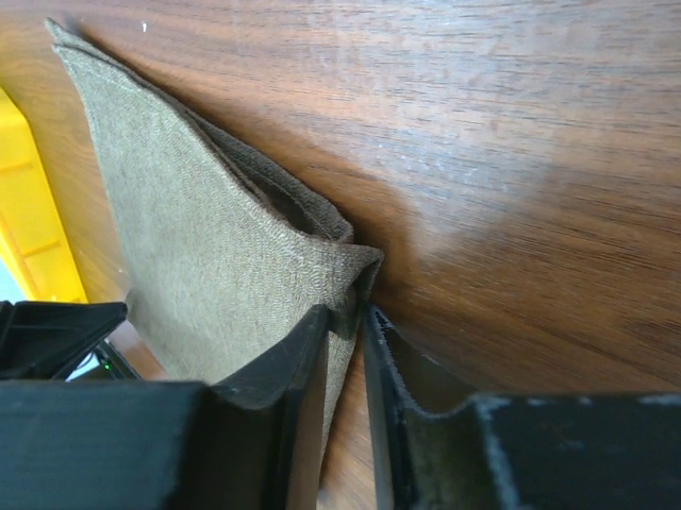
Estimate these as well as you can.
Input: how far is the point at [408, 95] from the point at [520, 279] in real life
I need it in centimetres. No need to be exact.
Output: Close to 5 centimetres.
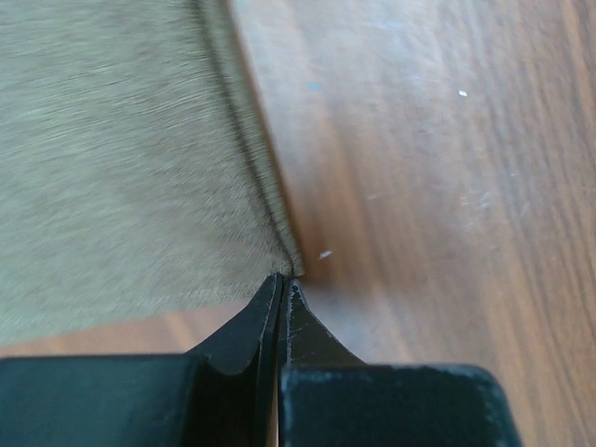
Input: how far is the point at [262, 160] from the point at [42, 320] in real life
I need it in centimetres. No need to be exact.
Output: Close to 14 centimetres.
